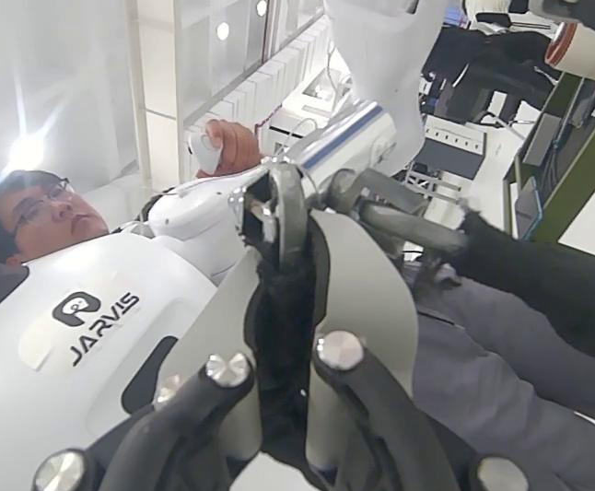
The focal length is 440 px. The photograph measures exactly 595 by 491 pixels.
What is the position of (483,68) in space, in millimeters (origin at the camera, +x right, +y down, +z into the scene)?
(1073, -1016, 2564)

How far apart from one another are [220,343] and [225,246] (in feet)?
1.542

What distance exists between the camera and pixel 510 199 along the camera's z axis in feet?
3.279

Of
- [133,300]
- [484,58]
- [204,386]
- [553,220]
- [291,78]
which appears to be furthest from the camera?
[291,78]

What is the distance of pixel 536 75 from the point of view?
8.206 feet

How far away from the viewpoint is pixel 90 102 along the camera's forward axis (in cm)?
442.1

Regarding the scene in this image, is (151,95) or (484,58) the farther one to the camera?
(151,95)

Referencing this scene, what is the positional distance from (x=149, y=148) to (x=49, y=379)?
532.0 centimetres

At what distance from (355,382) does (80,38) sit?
4.862 metres

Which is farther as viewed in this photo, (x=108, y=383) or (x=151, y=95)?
(x=151, y=95)

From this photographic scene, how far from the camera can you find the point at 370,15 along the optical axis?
0.386 meters

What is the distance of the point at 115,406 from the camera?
1.023 ft

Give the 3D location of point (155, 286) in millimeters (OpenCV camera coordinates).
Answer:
(-121, 36, 372)

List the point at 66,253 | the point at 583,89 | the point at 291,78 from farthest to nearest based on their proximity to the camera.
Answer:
the point at 291,78 → the point at 583,89 → the point at 66,253

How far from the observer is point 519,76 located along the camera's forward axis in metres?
2.529

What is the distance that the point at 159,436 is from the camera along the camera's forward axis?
7.3cm

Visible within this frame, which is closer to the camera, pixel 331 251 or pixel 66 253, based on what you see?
pixel 331 251

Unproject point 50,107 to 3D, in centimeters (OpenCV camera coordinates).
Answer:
(-231.7, -129.6, 404.2)

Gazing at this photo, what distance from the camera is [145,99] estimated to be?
194.16 inches

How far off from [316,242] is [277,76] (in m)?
6.870

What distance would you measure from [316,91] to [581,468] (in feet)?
21.978

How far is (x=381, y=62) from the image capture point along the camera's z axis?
0.425m

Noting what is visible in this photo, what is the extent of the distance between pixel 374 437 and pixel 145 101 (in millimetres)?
5423
